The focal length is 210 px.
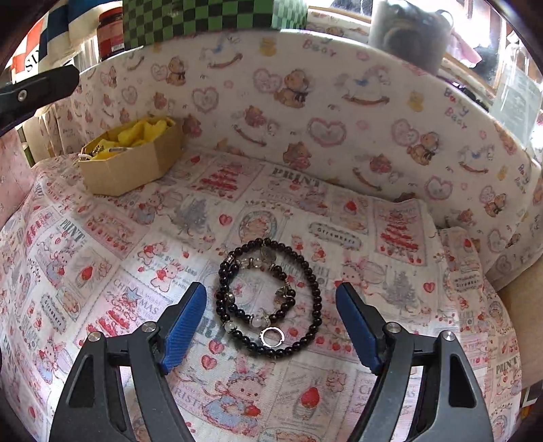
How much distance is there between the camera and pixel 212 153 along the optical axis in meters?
0.227

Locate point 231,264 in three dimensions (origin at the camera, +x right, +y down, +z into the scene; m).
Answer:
(-0.026, 0.022, 0.132)

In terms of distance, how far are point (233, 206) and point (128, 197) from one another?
0.108m

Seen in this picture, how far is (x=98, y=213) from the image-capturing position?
149 mm

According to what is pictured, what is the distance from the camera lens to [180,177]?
0.192 metres

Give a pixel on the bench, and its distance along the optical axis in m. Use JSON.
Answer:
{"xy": [102, 245], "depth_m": 0.130}

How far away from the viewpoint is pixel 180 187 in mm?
180

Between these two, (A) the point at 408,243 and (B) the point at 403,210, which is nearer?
(A) the point at 408,243

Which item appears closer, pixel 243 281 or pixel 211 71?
pixel 243 281

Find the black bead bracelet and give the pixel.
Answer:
[270, 299]

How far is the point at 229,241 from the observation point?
0.489ft

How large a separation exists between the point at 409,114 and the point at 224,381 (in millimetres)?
234

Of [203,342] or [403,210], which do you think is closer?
[203,342]

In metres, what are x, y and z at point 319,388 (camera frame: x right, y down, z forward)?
(0.027, 0.088, 0.089)

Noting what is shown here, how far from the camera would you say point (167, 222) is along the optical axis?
15.4 centimetres

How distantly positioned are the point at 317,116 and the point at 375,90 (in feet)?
0.194

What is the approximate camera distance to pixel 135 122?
21.4 centimetres

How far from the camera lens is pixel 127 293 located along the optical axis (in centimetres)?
11.2

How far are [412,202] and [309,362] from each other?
0.592 feet
